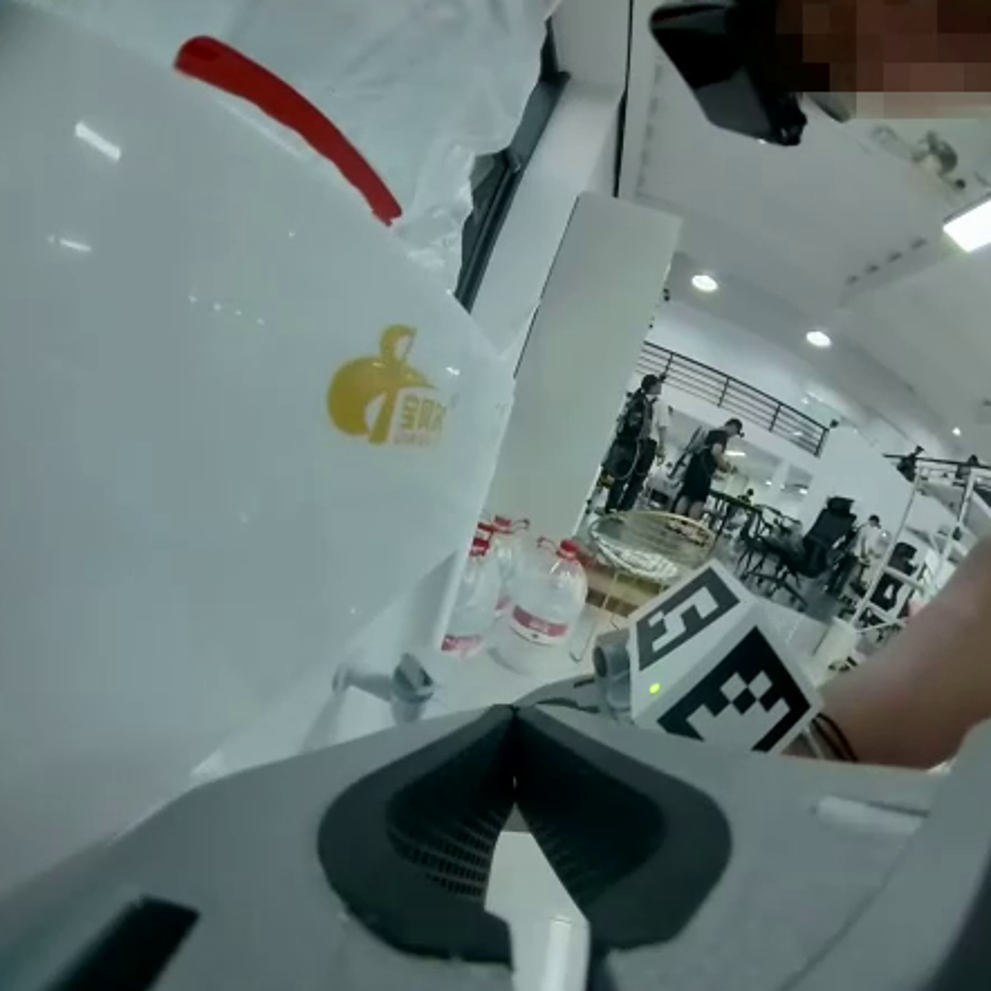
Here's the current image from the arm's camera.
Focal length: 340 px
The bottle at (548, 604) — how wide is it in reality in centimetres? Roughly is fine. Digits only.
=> 23
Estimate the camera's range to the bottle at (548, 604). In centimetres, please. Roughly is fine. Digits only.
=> 115
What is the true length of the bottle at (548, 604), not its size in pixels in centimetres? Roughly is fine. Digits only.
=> 50
